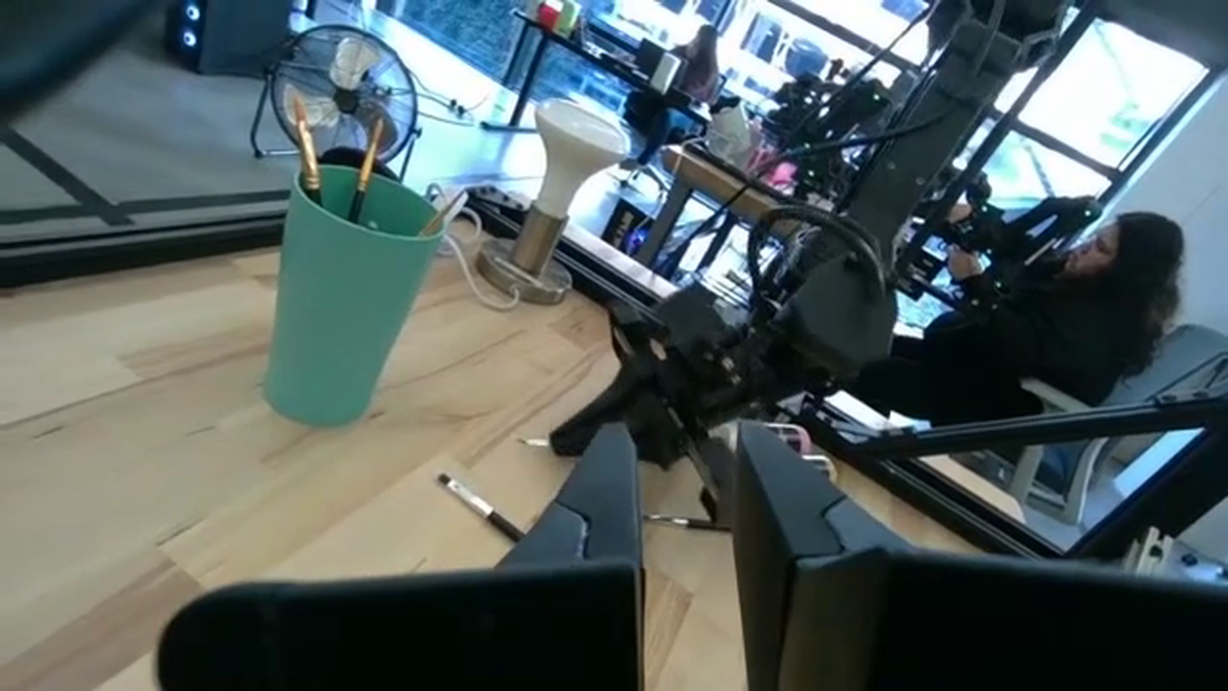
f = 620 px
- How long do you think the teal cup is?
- ~14.1 cm
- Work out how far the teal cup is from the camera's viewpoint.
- ~30.0 cm
